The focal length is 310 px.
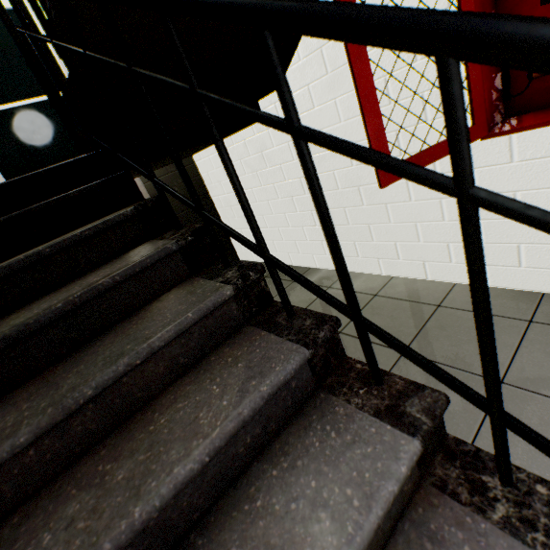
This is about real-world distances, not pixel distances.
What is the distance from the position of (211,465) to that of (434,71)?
2.14 metres

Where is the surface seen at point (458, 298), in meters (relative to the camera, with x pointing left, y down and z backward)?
(-1.27, 0.16, -2.18)

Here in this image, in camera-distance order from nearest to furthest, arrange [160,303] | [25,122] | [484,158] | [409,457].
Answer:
1. [409,457]
2. [160,303]
3. [484,158]
4. [25,122]

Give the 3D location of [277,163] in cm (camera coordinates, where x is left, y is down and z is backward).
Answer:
(-2, -109, -297)

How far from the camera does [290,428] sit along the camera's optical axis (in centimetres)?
91

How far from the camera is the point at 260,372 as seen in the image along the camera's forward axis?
894mm

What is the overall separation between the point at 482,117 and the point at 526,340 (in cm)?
119

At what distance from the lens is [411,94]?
6.08 ft

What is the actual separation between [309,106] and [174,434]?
2408 mm

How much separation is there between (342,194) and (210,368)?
206 centimetres

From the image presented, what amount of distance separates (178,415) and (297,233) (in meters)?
2.67

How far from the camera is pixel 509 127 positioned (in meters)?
1.44

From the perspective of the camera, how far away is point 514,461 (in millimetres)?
1257

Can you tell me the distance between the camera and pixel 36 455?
0.79 meters

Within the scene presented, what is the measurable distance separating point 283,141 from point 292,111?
7.64 ft

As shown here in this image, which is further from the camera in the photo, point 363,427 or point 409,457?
point 363,427

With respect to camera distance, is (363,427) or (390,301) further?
(390,301)

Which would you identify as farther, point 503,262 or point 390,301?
point 390,301

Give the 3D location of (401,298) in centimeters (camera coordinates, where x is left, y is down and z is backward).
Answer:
(-98, 18, -240)

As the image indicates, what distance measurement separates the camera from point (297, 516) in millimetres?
703

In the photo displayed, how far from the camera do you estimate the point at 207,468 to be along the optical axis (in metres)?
0.77

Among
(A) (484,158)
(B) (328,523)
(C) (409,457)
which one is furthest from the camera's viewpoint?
(A) (484,158)

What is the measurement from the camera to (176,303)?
1.12 meters
